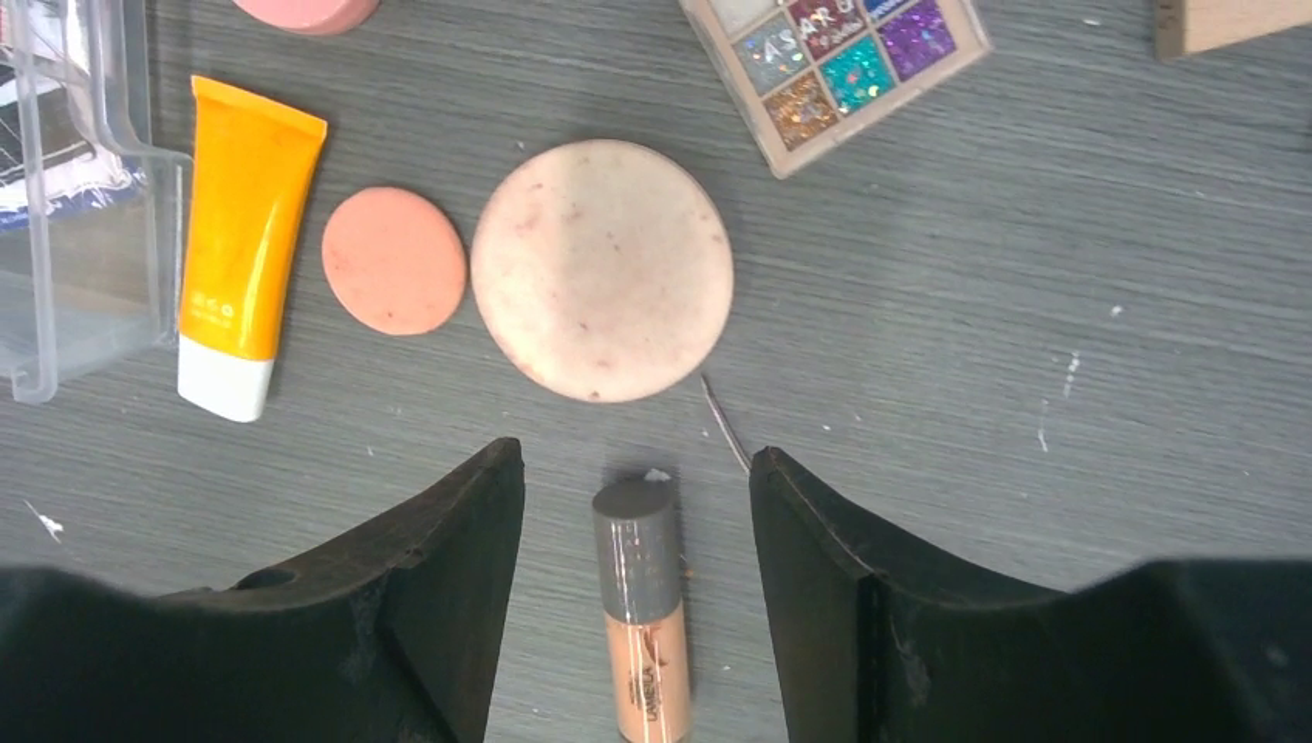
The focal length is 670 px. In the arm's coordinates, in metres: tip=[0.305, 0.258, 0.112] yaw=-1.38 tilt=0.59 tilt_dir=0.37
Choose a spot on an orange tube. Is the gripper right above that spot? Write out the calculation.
Orange tube: pixel (257, 138)
Going straight down, the gripper lands at: (668, 359)
Error right in the picture ≈ -0.139 m
Error up in the picture ≈ 0.074 m
Picture right, in the arm's axes = (cos(yaw), sin(yaw)) = (cos(-1.38), sin(-1.38)) = (0.190, -0.982)
Picture up, in the arm's axes = (-sin(yaw), cos(yaw)) = (0.982, 0.190)
Move = error right × picture right + error up × picture up = -0.139 × (0.190, -0.982) + 0.074 × (0.982, 0.190) = (0.046, 0.151) m
New position = tip + move = (0.305, 0.258) + (0.046, 0.151) = (0.351, 0.409) m
Distance to move = √(0.046² + 0.151²) = 0.158 m
Lined up (within 0.02 m)? 0.158 ≥ 0.02, so no
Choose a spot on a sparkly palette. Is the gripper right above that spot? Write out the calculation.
Sparkly palette: pixel (822, 61)
Going straight down, the gripper lands at: (668, 359)
Error right in the picture ≈ 0.046 m
Error up in the picture ≈ 0.095 m
Picture right, in the arm's axes = (cos(yaw), sin(yaw)) = (cos(-1.38), sin(-1.38)) = (0.190, -0.982)
Picture up, in the arm's axes = (-sin(yaw), cos(yaw)) = (0.982, 0.190)
Move = error right × picture right + error up × picture up = 0.046 × (0.190, -0.982) + 0.095 × (0.982, 0.190) = (0.102, -0.027) m
New position = tip + move = (0.305, 0.258) + (0.102, -0.027) = (0.407, 0.231) m
Distance to move = √(0.102² + (-0.027)²) = 0.106 m
Lined up (within 0.02 m)? 0.106 ≥ 0.02, so no
